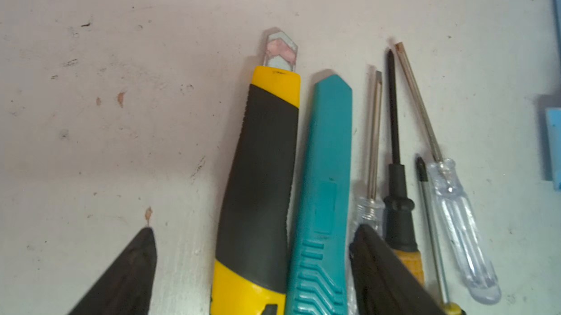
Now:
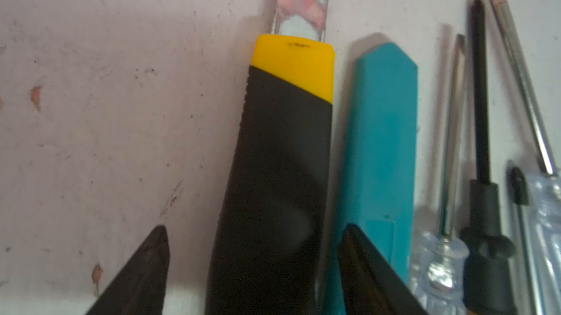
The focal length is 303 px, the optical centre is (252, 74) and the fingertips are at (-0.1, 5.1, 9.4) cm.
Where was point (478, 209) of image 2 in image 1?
[393, 181]
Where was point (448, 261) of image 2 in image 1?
[373, 211]
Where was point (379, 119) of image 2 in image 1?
[328, 122]
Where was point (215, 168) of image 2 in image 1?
[226, 148]
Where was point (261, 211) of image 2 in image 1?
[254, 172]
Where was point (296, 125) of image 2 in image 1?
[277, 122]
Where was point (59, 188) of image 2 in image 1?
[129, 156]
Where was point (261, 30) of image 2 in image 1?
[257, 64]
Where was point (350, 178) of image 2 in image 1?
[310, 158]
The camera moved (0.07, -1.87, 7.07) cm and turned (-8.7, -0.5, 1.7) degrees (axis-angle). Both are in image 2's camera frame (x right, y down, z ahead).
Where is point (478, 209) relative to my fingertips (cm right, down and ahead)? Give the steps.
Same point in image 1: (393, 181)
Lens distortion: small
Corrected for the turn = (393, 181) rotated by (8.7, 0.5, -1.7) degrees = (393, 128)
Parallax in x = 393 - 478 = -85 px
Pixels from centre = 393 - 252 = 141 px
Depth = (focal length * move right - pixels from centre * move ahead) / parallax = (303 * 0.07 - 141 * 7.07) / (-85) = (21.21 - 996.87) / (-85) = -975.66 / (-85) = 11.5 cm
Right of the camera ≈ 8.6 cm
Down from the camera ≈ 4.8 cm
From the fingertips = (right, down, depth) - fingertips = (8.6, 4.8, 11.5) - (-0.1, 5.1, 9.4) = (8.7, -0.3, 2.1) cm
If I closed now, would that point be between the fingertips? no
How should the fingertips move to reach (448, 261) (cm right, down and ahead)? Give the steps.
Same point in image 1: (373, 211)
Lens distortion: small
Corrected for the turn = (373, 211) rotated by (8.7, 0.5, -1.7) degrees = (373, 156)
Parallax in y = 156 - 261 = -105 px
Pixels from centre = 156 - 74 = 82 px
Depth = (focal length * move down - pixels from centre * move ahead) / parallax = (303 * (-1.87) - 82 * 7.07) / (-105) = (-566.61 - 579.74) / (-105) = -1146.35 / (-105) = 10.9 cm
Right of the camera ≈ 7.0 cm
Down from the camera ≈ 6.3 cm
From the fingertips = (right, down, depth) - fingertips = (7.0, 6.3, 10.9) - (-0.1, 5.1, 9.4) = (7.1, 1.2, 1.5) cm
If I closed now, would that point be between the fingertips? no
